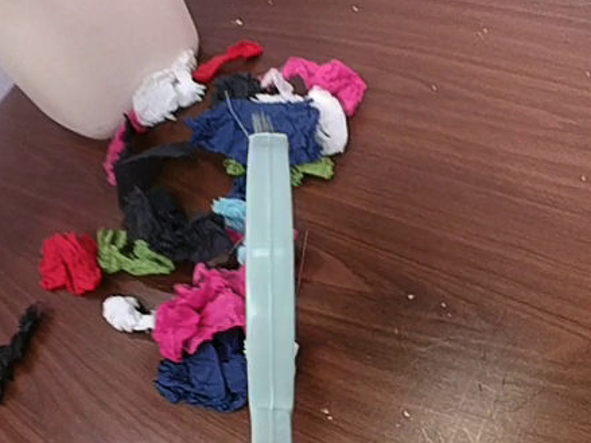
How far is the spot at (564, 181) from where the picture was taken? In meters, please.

Approximately 0.299 m

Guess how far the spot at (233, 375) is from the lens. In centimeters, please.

Approximately 27.6 cm

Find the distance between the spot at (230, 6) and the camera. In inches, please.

Approximately 20.9 in

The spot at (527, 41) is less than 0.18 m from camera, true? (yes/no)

No

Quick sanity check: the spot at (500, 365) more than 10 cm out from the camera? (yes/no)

Yes

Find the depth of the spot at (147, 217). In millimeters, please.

Approximately 335 mm

